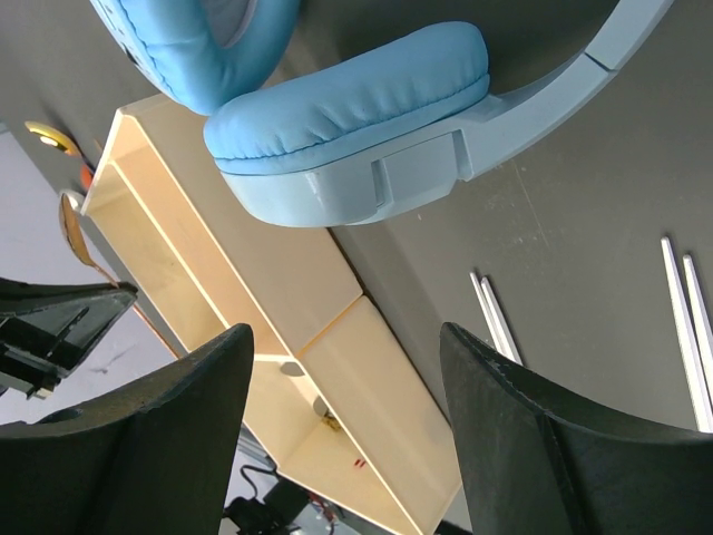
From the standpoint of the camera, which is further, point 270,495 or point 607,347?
point 270,495

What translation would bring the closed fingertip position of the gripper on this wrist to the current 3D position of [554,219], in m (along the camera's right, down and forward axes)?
(0.089, -0.043, 0.038)

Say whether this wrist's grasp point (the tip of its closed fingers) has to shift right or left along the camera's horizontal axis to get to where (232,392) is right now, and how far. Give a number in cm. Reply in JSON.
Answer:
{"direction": "left", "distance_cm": 3.1}

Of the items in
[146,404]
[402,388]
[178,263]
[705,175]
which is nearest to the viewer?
[146,404]

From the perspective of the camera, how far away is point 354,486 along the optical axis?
385mm

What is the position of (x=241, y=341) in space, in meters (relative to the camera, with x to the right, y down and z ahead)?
(-0.034, 0.021, 0.130)

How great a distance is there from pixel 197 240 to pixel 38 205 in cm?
68.2

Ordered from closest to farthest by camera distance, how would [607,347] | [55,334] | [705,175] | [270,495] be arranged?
[705,175] < [607,347] < [55,334] < [270,495]

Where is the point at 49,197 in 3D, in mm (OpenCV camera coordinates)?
(-571, -137, 802)

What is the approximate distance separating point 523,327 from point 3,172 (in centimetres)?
91.4

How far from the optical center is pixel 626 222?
0.168m

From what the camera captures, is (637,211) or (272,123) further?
(637,211)

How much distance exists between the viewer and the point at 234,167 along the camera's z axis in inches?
6.07

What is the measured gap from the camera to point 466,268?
0.773 ft

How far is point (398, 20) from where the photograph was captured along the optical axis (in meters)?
0.182

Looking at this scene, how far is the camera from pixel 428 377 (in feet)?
1.050

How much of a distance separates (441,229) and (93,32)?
1.125ft

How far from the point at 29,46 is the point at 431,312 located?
521mm

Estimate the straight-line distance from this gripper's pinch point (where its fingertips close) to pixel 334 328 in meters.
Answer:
0.135

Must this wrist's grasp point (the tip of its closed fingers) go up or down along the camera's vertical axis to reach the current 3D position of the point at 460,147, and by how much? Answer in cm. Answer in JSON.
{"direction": "up", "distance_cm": 5.7}

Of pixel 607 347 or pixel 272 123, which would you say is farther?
pixel 607 347

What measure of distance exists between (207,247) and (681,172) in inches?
10.71

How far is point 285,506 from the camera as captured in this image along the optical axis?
2.303 ft

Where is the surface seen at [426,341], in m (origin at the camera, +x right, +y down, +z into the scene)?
(0.047, 0.048, 0.296)

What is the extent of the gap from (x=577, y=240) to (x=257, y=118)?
14.0cm

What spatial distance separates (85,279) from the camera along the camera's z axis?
831 millimetres

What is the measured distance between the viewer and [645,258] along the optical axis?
0.170 metres
